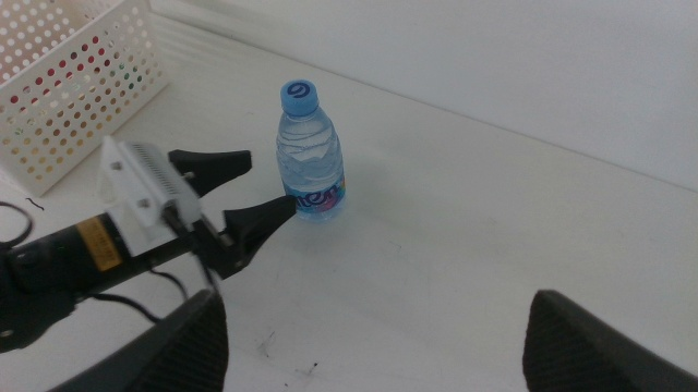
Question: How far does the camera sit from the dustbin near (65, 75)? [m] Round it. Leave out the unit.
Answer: 0.53

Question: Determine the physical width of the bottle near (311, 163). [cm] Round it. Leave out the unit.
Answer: 6

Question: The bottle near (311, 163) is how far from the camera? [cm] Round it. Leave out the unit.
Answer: 47

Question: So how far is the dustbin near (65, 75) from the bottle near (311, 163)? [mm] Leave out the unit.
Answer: 293

